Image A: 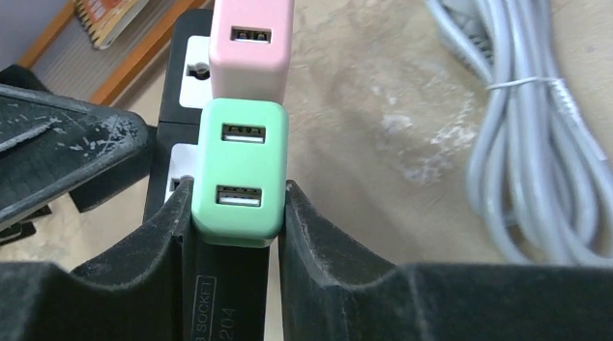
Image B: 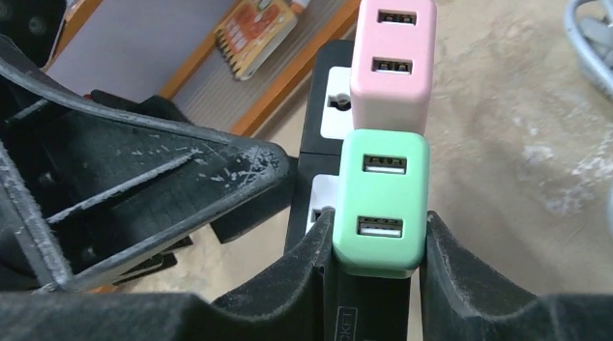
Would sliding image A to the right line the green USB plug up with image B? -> yes
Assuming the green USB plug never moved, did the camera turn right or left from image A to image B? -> left
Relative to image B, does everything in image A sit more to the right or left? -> left
